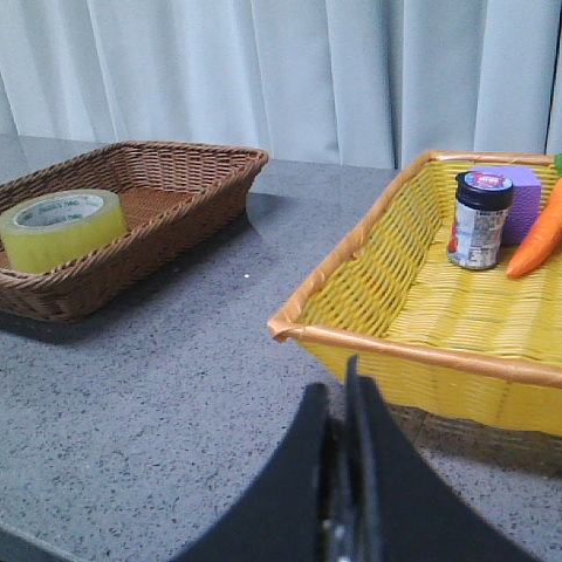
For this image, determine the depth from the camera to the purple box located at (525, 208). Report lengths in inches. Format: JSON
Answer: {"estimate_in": 21.2}
